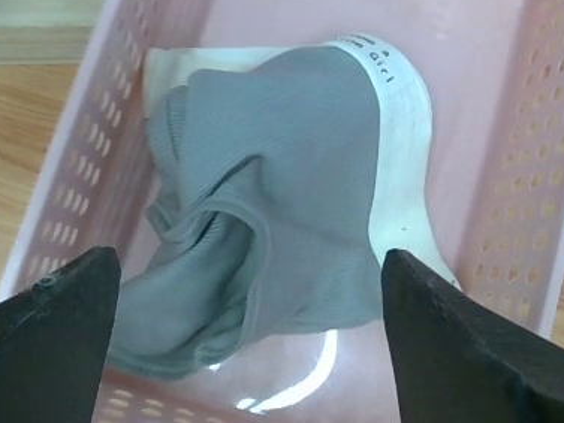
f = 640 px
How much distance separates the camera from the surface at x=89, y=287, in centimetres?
12.5cm
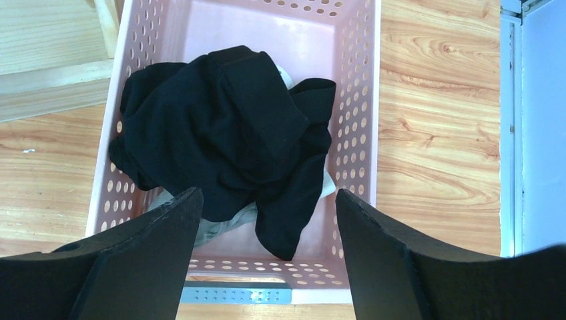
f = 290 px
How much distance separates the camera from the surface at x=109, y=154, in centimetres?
19.9cm
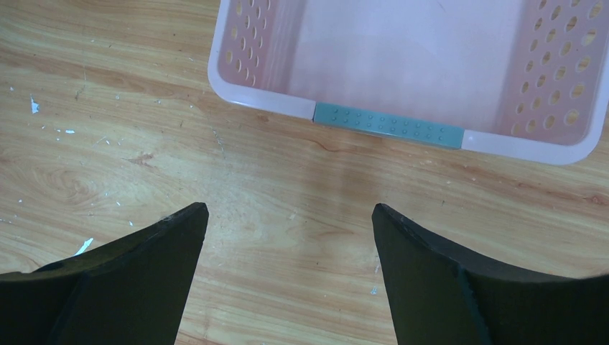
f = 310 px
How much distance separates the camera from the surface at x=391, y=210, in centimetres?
13.1cm
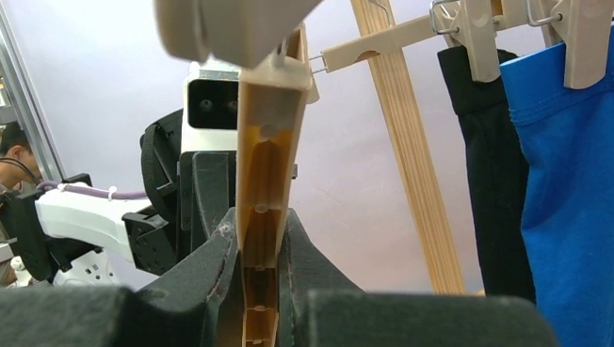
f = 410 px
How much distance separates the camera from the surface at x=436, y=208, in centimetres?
59.7cm
